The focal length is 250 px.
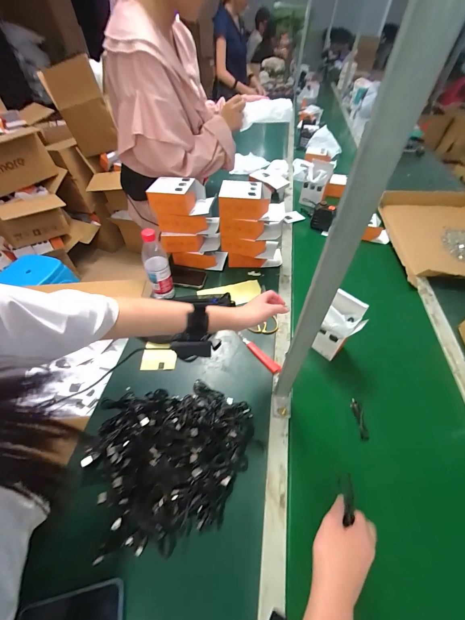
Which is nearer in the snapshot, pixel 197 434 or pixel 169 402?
pixel 197 434

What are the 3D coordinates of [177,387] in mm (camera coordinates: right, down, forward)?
(-131, 185, 597)

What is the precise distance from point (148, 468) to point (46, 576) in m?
0.227

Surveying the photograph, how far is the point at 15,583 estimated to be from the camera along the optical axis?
363 mm

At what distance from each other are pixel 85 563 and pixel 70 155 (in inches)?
82.08

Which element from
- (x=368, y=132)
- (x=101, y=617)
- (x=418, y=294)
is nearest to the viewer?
(x=368, y=132)

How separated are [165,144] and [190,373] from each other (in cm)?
61.4

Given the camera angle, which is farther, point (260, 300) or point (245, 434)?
point (245, 434)

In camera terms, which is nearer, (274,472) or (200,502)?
(200,502)

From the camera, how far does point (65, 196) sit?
1690 mm

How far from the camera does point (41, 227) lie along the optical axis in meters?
1.516

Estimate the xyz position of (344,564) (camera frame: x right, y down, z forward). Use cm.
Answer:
(13.2, 30.1, 29.4)

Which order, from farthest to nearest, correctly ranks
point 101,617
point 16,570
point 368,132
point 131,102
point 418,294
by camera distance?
point 418,294 > point 131,102 > point 101,617 > point 16,570 > point 368,132

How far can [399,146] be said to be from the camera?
0.188 m

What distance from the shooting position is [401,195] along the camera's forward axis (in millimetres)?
1132

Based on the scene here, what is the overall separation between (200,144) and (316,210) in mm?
499

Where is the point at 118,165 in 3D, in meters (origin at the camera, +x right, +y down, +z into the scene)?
(-0.713, -0.904, 1.560)

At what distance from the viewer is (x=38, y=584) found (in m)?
0.409

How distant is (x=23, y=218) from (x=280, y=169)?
1.492 meters

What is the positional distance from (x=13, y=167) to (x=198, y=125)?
126.5 centimetres

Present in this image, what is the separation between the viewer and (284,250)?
0.912 m

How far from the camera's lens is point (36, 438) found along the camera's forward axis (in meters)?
0.434

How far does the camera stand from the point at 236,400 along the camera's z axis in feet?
1.870
